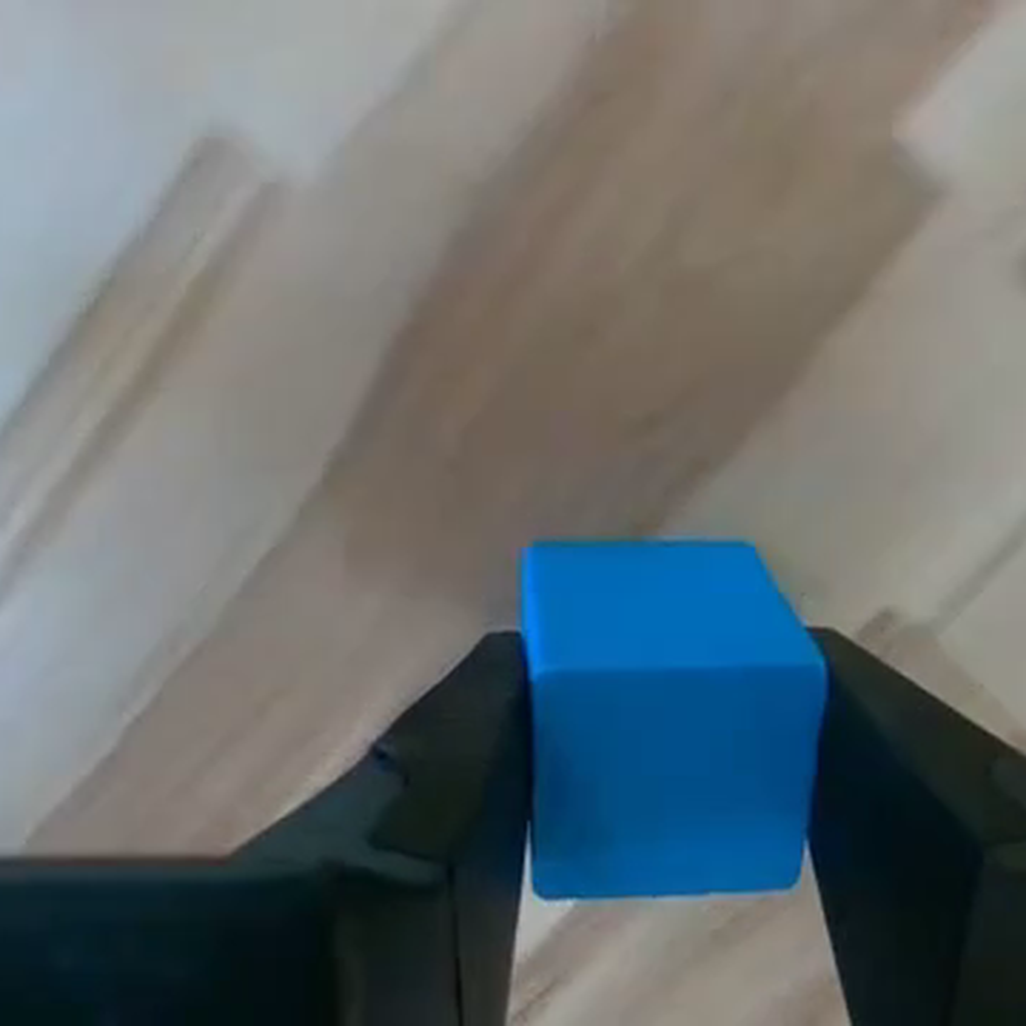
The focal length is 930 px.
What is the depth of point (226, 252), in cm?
10.1
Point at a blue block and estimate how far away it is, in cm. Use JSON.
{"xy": [676, 668], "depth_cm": 9.2}
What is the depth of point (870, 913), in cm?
7.9
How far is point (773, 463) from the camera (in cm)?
11.6
